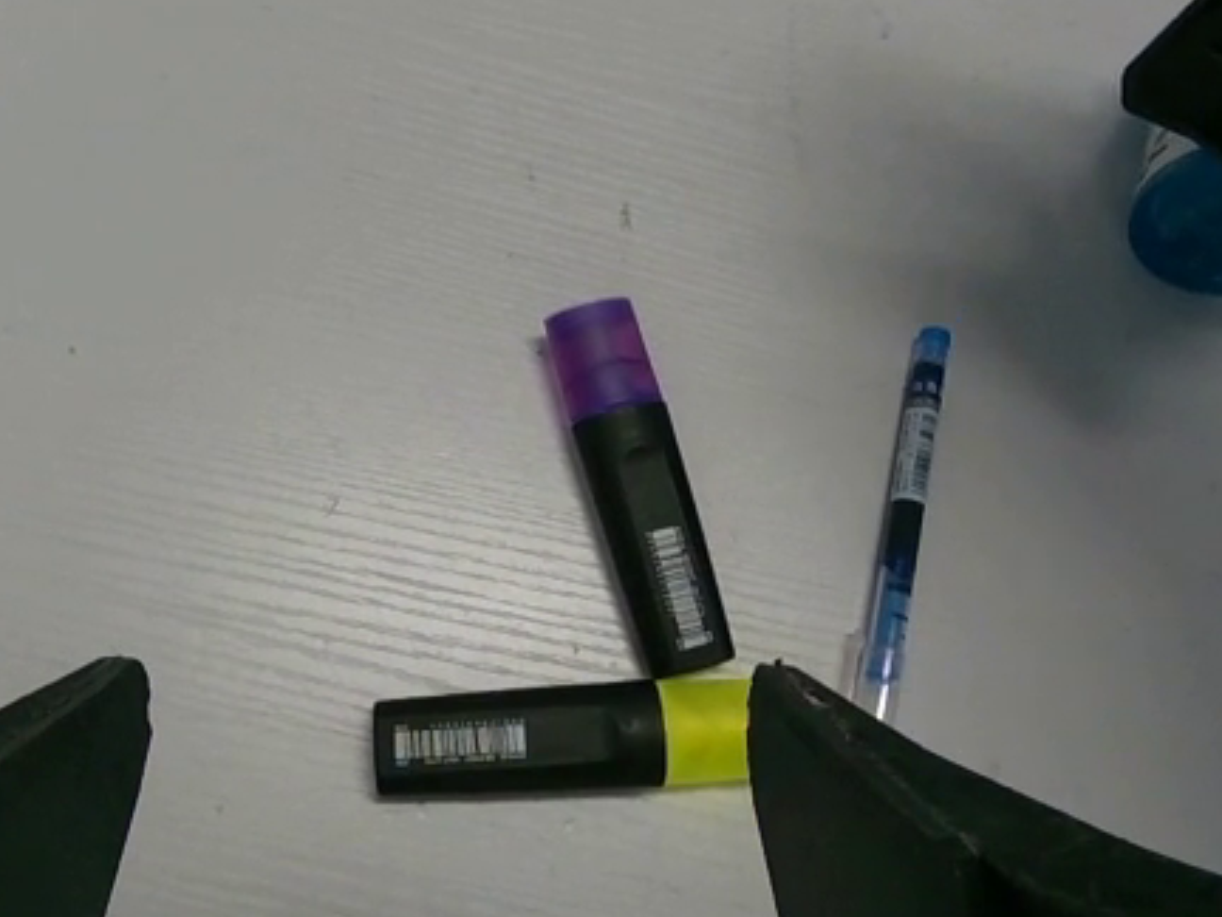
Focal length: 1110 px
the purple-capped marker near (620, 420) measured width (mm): 26
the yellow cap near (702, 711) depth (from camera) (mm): 281
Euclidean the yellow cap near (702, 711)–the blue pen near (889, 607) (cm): 7
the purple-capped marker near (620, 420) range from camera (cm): 30
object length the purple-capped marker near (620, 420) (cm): 10
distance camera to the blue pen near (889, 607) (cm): 31
